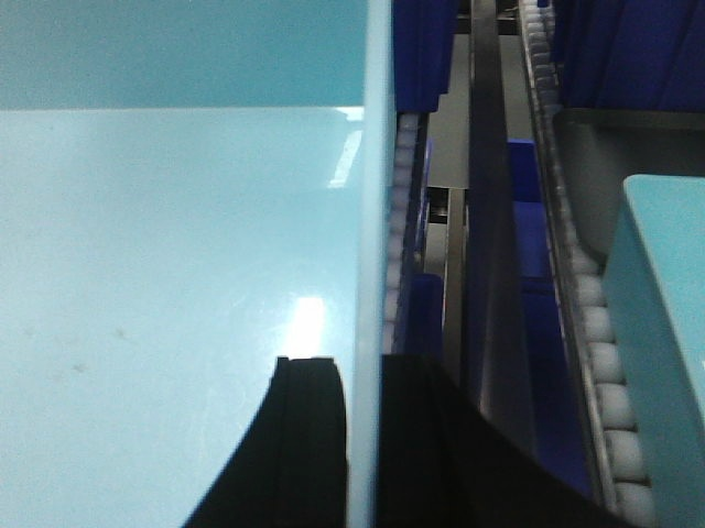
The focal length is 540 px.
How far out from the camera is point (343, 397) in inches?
3.79

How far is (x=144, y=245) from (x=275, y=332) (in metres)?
0.063

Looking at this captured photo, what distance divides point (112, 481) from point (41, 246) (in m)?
0.093

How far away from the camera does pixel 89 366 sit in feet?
0.640

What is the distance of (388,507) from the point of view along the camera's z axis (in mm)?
76

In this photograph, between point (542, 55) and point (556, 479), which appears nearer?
point (556, 479)

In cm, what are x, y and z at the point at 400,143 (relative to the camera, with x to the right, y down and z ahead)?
(5.1, -11.1, 59.0)

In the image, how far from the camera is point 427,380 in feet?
0.332

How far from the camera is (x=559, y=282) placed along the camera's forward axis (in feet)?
1.437

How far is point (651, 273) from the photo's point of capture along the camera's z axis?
322 millimetres

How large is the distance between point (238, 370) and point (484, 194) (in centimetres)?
36.8

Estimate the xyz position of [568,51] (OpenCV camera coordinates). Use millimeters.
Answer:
(230, -208, 586)

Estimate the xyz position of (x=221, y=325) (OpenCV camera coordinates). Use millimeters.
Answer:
(-47, 28, 194)

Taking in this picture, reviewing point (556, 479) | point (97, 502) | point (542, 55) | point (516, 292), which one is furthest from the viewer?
point (542, 55)

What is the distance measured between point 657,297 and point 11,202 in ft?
1.065

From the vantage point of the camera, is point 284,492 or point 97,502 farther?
point 97,502

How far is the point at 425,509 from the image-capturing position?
76 millimetres

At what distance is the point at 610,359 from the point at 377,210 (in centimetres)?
32.7

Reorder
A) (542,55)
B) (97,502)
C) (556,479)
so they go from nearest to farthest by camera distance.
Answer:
(556,479)
(97,502)
(542,55)

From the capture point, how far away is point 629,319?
1.182 feet

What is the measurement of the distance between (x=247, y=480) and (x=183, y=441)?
0.121m

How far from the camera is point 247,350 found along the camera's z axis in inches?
7.49

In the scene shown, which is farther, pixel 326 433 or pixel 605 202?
pixel 605 202
